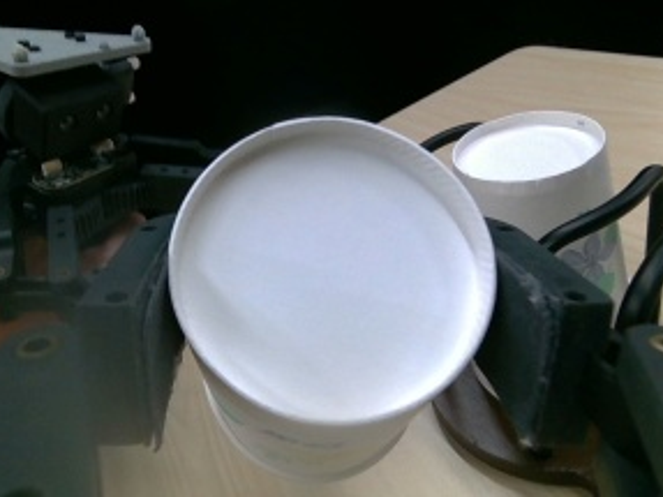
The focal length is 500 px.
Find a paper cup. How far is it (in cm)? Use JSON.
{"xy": [333, 255], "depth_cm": 8.7}
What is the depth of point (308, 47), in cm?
104.0
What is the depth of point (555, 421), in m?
0.076
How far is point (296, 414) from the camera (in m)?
0.074
